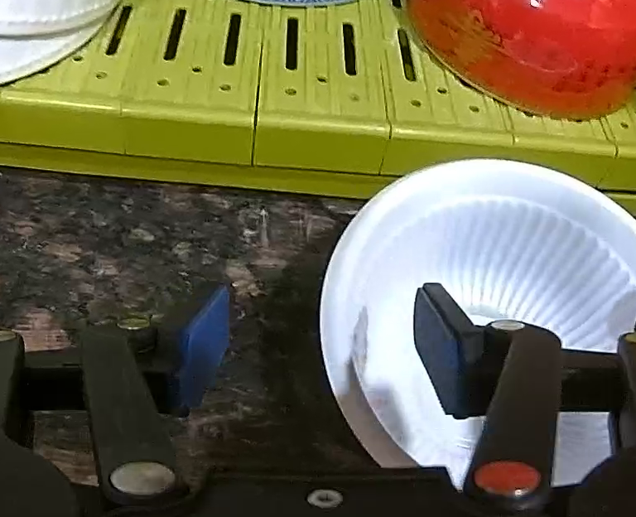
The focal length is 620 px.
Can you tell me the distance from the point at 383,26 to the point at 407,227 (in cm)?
10.4

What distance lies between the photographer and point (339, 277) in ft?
0.605

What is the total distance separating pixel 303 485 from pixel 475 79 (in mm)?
207

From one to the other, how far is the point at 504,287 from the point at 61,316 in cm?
17.2

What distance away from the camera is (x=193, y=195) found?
262 mm

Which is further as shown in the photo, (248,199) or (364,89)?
(248,199)

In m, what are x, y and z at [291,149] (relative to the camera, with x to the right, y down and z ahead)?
(-0.010, -0.040, 0.227)

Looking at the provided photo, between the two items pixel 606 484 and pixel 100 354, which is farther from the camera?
pixel 100 354

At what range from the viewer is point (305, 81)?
0.757ft

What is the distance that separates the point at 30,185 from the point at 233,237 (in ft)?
0.312

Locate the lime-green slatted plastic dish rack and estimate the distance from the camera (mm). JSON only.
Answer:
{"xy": [190, 77], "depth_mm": 226}

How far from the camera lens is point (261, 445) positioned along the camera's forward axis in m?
0.211

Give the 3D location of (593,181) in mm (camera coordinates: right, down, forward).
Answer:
(119, -30, 247)

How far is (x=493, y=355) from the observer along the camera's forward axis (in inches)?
4.40

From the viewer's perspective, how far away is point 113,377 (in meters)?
0.087

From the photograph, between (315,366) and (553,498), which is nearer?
(553,498)

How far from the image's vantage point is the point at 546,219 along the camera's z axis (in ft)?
0.718

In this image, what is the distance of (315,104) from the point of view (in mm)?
225
